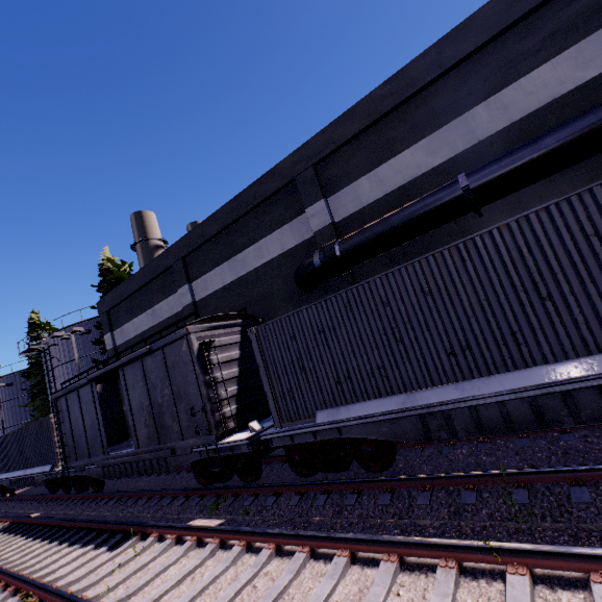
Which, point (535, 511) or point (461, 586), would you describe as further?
point (535, 511)

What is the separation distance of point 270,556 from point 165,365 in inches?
259

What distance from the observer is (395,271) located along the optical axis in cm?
660

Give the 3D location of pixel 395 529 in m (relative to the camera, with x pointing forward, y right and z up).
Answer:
(5.46, 1.54, -3.72)

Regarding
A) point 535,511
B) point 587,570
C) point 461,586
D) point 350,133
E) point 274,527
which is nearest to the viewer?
point 587,570

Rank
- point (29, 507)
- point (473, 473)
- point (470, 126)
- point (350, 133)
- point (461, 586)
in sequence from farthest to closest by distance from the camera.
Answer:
point (29, 507)
point (350, 133)
point (470, 126)
point (473, 473)
point (461, 586)

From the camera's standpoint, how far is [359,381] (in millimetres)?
7120

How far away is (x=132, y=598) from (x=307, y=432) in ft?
13.7

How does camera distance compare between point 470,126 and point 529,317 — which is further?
point 470,126

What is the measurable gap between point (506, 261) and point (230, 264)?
12.7 meters

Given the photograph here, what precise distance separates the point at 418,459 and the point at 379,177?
890 centimetres

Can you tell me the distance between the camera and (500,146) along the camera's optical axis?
31.0 feet

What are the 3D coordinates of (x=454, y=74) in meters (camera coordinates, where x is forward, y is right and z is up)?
(10.05, 4.74, 6.99)

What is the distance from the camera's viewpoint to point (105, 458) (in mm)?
13121

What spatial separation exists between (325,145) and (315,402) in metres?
9.51

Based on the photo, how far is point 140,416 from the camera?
11609 mm

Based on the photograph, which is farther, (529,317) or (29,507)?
(29,507)

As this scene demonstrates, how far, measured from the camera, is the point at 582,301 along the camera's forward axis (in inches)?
194

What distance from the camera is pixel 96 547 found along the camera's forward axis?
8.84 m

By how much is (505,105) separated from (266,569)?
12420 mm

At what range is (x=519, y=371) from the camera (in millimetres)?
5389

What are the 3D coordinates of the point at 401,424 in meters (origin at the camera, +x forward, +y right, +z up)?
(6.55, 1.98, -2.42)

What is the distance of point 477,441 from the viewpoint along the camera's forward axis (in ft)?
25.0
